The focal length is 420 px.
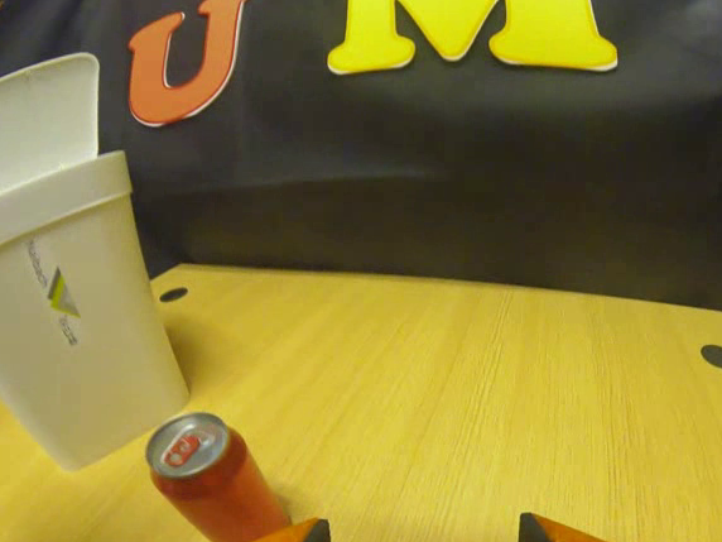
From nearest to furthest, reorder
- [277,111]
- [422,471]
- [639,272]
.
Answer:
1. [422,471]
2. [639,272]
3. [277,111]

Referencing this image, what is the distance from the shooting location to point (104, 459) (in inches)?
11.64

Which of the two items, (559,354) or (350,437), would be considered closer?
(350,437)

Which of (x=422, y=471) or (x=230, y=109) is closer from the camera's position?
(x=422, y=471)

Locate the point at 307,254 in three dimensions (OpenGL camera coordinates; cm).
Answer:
(-8.7, 3.2, -65.0)

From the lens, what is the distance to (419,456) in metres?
0.282

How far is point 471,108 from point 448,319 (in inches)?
11.80

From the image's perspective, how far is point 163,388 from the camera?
34.8cm

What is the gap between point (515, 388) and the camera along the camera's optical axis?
34.8cm

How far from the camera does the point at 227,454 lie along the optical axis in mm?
176

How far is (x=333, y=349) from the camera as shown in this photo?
449 millimetres

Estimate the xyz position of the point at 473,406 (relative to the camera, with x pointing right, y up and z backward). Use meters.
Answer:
(0.100, -0.136, -0.332)

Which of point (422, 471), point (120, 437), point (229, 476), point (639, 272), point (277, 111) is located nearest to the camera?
point (229, 476)

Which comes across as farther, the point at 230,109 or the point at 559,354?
the point at 230,109

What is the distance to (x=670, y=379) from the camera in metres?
0.319

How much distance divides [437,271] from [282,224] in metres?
0.256

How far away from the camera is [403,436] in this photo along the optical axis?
1.004ft

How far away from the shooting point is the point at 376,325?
0.491 meters

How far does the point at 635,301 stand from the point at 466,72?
42.5cm

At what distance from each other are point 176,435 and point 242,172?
502 mm

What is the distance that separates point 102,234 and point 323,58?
379 mm

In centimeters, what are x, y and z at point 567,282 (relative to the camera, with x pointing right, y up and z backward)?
(28.6, -0.9, -51.4)

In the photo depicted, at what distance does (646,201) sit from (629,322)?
183 millimetres
